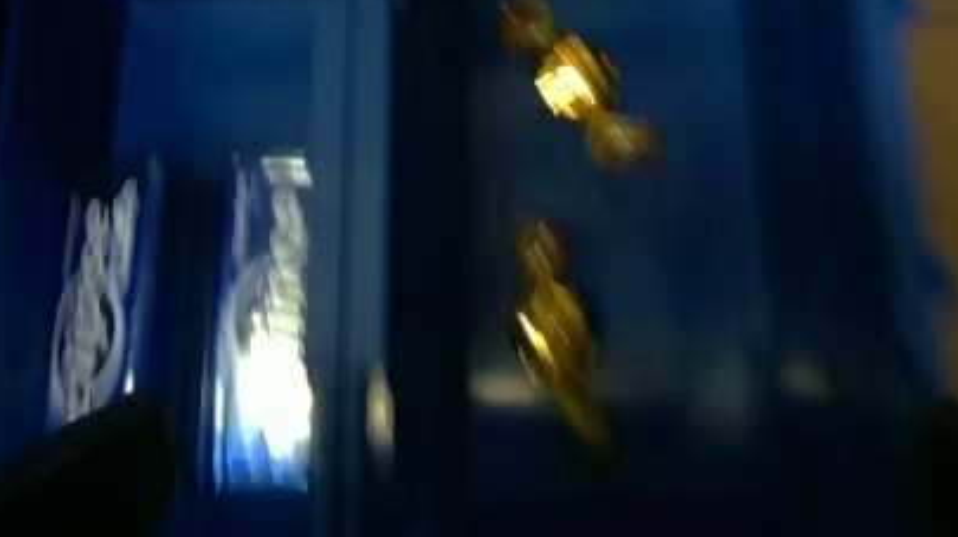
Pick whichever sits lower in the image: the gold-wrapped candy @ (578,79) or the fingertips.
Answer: the fingertips
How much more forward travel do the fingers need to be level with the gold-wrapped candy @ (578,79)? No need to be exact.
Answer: 121 mm
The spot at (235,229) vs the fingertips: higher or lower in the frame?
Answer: higher
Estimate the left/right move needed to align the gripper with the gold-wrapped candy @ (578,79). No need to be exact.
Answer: right 5 mm
